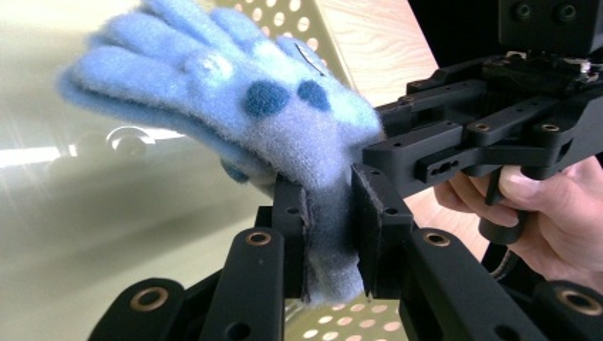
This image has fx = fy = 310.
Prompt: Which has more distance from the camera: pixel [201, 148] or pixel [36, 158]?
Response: Pixel [201, 148].

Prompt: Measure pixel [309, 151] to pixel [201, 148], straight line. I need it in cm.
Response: About 13.4 centimetres.

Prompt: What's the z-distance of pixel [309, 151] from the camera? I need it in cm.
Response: About 8.4 centimetres.

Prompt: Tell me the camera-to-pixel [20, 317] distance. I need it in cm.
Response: About 12.2 centimetres.

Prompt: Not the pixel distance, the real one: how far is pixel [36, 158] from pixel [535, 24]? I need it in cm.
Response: About 24.7 centimetres.

